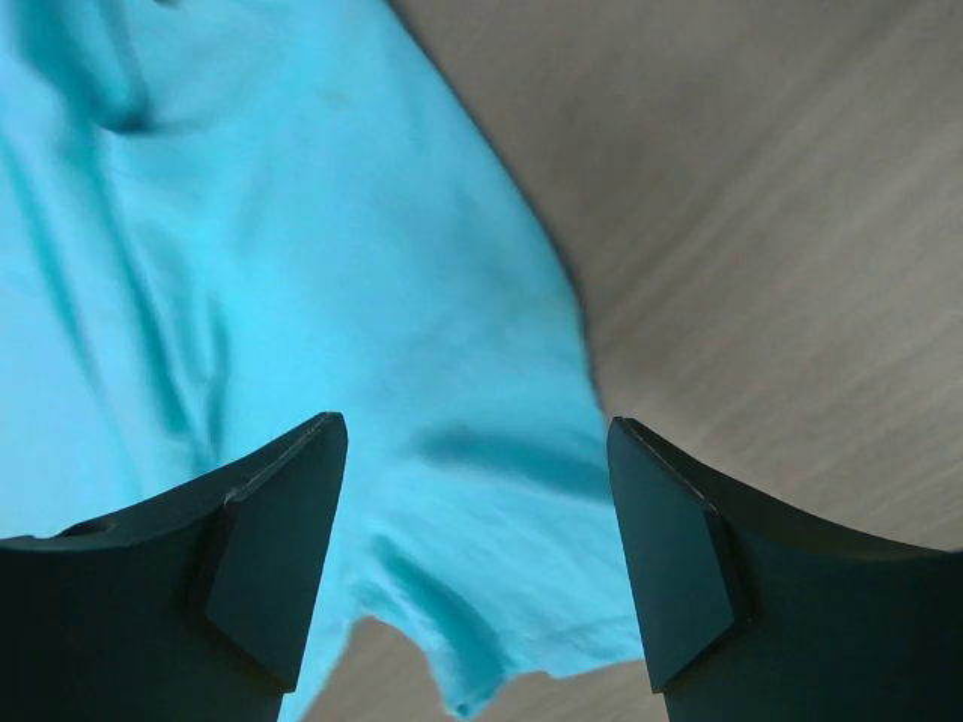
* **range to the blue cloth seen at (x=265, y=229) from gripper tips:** 15.2cm
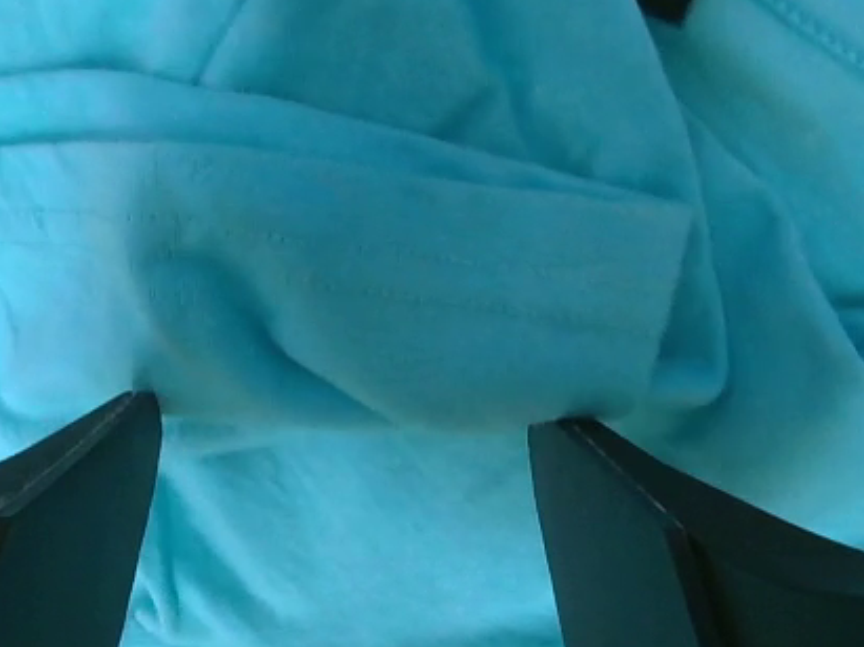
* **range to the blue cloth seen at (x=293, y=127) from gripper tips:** 5.2cm
